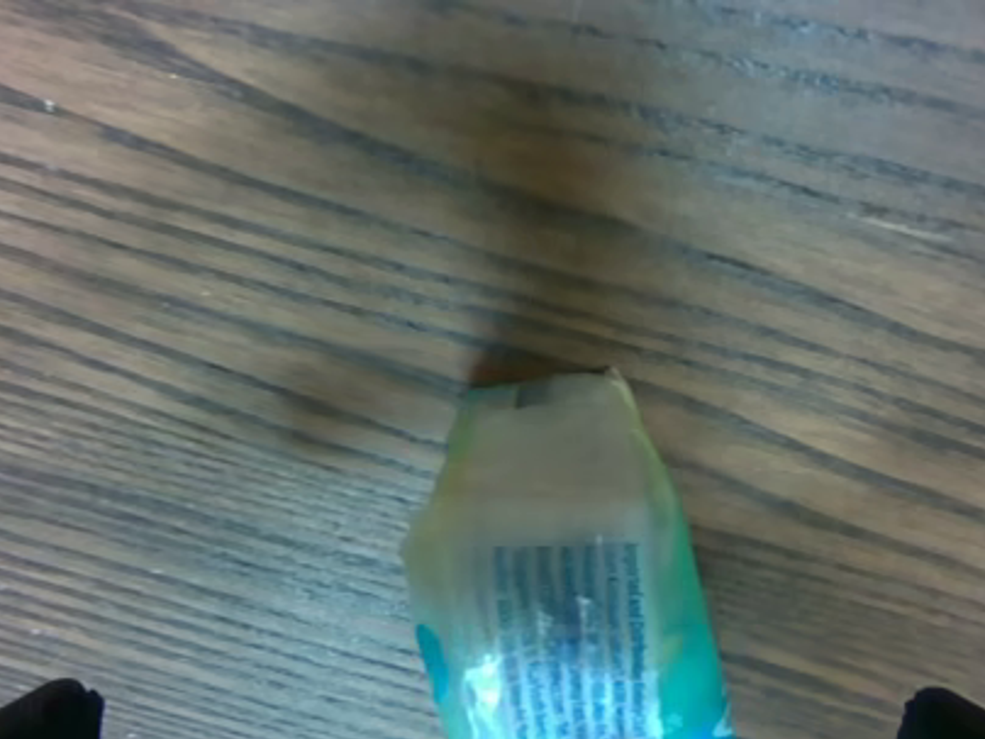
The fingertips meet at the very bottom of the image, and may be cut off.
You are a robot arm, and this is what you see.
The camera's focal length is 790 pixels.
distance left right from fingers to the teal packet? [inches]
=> 0.2 in right
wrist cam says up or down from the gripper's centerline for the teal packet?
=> Up
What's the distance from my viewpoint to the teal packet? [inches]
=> 3.3 in
